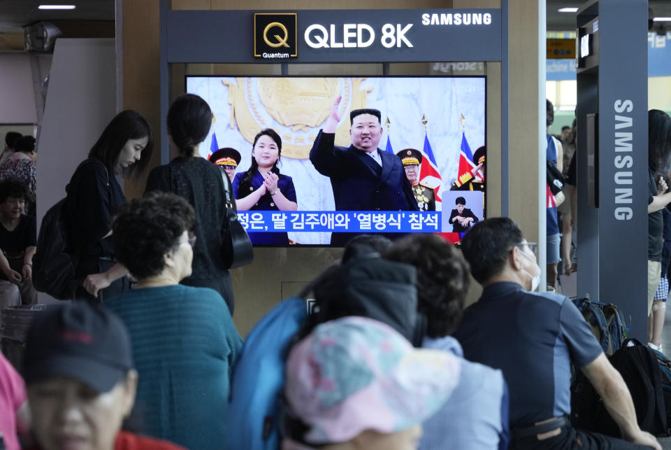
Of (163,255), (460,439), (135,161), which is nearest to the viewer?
(460,439)

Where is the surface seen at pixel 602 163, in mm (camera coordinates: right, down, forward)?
(1521, -350, 9604)

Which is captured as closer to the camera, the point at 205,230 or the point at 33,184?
the point at 205,230

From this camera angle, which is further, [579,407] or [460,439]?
[579,407]

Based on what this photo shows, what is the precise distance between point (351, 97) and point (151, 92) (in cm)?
133

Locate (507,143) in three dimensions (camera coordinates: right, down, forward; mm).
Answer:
(1002, -474, 9862)

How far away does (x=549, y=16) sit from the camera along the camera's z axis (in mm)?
29092

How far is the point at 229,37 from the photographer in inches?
386

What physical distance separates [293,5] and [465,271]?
26.3ft

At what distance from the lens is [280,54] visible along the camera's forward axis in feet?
32.2

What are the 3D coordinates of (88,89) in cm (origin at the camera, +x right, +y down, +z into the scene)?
(-161, -88, 1101)

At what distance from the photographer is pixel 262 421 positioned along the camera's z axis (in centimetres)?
288

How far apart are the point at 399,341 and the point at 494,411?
1421 millimetres

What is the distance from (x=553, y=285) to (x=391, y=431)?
1362cm

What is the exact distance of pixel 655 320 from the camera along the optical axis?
1142 cm

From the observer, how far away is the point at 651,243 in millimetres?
10756

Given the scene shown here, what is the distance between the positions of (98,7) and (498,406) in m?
21.9

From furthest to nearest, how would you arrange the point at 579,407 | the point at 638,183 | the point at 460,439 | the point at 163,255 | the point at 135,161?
the point at 638,183, the point at 135,161, the point at 579,407, the point at 163,255, the point at 460,439

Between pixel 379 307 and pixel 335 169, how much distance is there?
7.35 metres

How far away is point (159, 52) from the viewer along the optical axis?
34.8 ft

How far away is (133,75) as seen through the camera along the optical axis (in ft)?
34.6

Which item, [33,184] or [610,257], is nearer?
[610,257]

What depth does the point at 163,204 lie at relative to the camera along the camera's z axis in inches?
178
